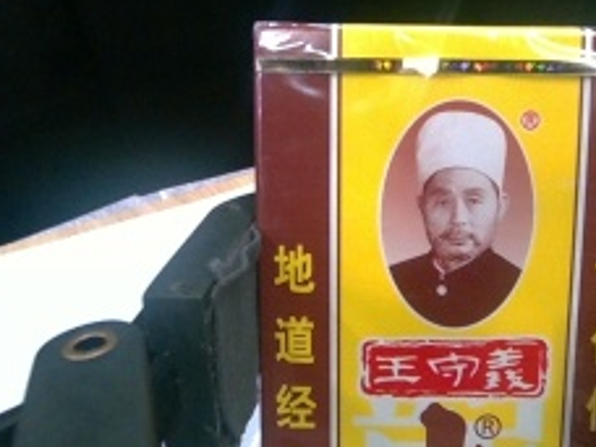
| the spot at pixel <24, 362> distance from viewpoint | 30.2 centimeters |
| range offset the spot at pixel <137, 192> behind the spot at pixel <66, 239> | 93.3 centimeters |
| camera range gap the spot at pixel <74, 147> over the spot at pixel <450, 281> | 109.2 centimeters |
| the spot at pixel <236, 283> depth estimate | 8.0 centimeters |
